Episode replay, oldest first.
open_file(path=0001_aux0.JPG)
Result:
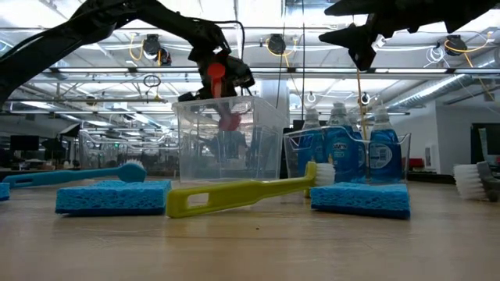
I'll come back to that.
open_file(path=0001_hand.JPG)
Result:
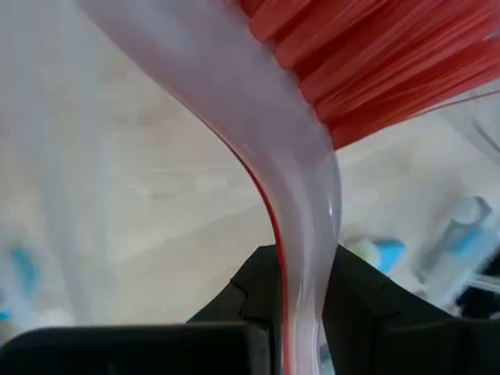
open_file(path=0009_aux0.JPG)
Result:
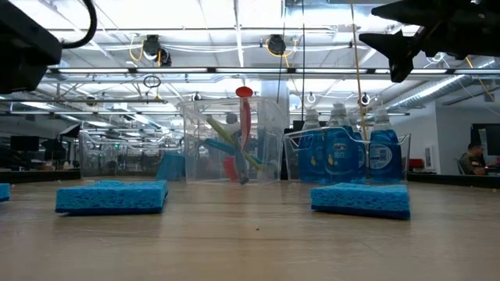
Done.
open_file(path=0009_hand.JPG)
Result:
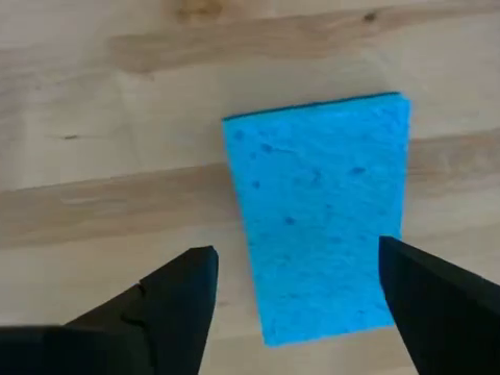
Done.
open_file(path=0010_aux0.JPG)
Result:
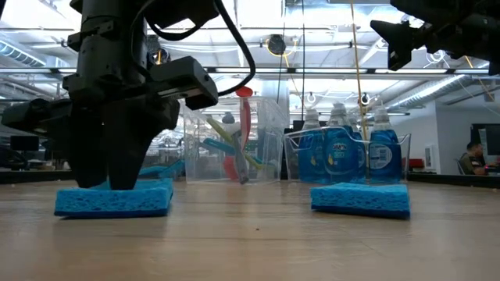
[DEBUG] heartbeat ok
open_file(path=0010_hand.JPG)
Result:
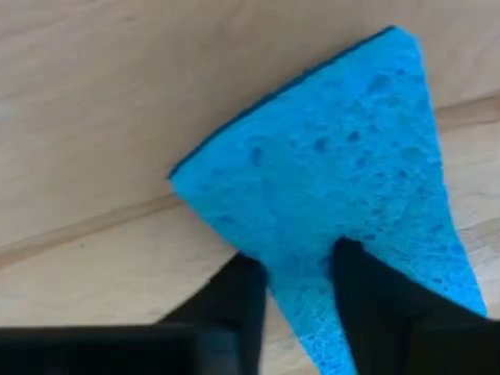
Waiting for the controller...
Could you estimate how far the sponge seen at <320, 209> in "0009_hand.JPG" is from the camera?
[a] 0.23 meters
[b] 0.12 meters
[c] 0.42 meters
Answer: b
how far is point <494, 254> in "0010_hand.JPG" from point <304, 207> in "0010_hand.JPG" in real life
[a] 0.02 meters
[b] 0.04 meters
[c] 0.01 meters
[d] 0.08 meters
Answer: d
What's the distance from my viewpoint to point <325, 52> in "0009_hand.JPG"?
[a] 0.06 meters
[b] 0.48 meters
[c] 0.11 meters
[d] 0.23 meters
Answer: c
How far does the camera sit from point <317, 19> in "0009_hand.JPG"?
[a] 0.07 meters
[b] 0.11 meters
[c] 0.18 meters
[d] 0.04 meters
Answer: b
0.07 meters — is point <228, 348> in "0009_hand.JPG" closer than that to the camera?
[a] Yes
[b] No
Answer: b
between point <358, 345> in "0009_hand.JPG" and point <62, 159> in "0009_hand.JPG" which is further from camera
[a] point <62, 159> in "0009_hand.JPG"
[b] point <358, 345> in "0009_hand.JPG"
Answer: b
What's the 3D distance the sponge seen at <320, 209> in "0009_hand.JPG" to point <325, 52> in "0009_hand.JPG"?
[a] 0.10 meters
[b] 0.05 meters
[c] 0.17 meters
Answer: b
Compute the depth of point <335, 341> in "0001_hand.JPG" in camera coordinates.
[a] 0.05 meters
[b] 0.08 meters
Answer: b
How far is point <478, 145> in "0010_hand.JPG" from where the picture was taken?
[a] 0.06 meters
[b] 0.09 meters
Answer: b
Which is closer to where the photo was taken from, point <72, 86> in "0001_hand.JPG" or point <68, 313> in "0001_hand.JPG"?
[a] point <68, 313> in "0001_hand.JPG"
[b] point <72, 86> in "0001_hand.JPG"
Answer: b
